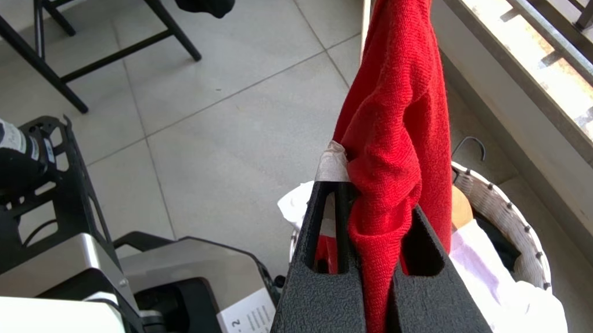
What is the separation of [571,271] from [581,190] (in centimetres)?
19.9

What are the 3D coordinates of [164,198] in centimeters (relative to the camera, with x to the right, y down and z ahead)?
(-36.2, 8.7, 106.9)

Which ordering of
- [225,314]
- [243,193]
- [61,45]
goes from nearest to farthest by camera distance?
[225,314]
[243,193]
[61,45]

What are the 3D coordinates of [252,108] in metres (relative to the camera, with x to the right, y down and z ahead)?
(-0.126, -0.171, 1.128)

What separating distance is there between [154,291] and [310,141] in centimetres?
53.4

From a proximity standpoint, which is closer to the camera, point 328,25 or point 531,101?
point 531,101

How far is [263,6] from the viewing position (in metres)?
1.30

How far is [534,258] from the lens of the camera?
0.48 m

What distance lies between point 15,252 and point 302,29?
0.97m

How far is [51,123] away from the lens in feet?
2.01

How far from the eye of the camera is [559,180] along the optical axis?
71.9cm

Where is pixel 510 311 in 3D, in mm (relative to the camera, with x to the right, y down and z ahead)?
(259, 177, 434)

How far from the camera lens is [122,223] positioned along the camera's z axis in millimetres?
1068

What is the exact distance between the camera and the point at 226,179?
41.24 inches

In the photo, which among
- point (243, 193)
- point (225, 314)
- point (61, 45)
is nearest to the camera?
point (225, 314)

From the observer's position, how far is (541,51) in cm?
68.3

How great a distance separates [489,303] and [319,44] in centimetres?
92.1

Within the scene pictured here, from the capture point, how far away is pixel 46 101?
134.6cm

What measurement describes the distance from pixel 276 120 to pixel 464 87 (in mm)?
514

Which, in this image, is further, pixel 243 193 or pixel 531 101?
pixel 243 193

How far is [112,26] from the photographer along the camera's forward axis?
141.5 cm

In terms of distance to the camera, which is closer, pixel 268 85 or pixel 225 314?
pixel 225 314

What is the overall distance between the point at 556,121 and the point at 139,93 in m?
1.16
